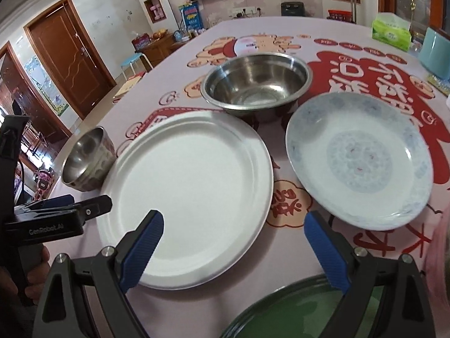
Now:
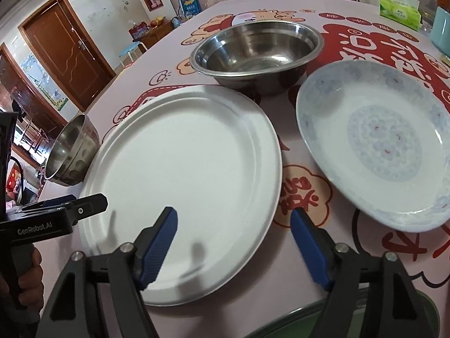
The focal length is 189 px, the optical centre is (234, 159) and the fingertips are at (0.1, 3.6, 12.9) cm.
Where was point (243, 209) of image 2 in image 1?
[243, 213]
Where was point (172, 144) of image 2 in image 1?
[183, 161]
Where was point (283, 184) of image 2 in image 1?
[274, 194]
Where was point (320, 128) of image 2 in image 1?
[304, 152]
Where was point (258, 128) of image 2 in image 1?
[256, 151]
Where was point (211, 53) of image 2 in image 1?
[217, 82]
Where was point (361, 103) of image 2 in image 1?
[341, 129]
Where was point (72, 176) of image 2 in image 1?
[90, 183]
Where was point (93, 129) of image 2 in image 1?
[110, 143]
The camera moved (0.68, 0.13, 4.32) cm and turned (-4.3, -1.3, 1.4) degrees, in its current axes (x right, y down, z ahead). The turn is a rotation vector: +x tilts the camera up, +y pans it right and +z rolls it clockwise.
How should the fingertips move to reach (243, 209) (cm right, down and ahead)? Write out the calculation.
In image 1: (243, 213)
Lens distortion: small
With the camera's turn undone = (243, 213) rotated by (4.3, 1.3, -1.4) degrees = (248, 198)
Disparity in y = 198 - 209 = -11 px
Pixels from centre = 198 - 159 = 39 px
Depth = (focal length * move down - pixels from centre * move ahead) / disparity = (189 * 0.13 - 39 * 4.32) / (-11) = (24.57 - 168.48) / (-11) = -143.91 / (-11) = 13.1 cm
Right of the camera = (x - centre x) * depth / focal length = (243 - 234) * 13.1 / 189 = 0.6 cm
Down from the camera = (y - centre y) * depth / focal length = (209 - 159) * 13.1 / 189 = 3.5 cm
Offset = (right, down, depth) - fingertips = (0.6, 3.5, 13.1) - (0.1, 3.6, 12.9) = (0.5, -0.1, 0.2) cm
Between the fingers? yes
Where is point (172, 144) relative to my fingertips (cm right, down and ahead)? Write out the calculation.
In image 1: (183, 161)
Lens distortion: too large to triangulate
Estimated depth ≈ 19.2 cm
Right of the camera ≈ -6.6 cm
Down from the camera ≈ -1.6 cm
Offset = (right, down, depth) - fingertips = (-6.6, -1.6, 19.2) - (0.1, 3.6, 12.9) = (-6.7, -5.2, 6.3) cm
Between the fingers? no
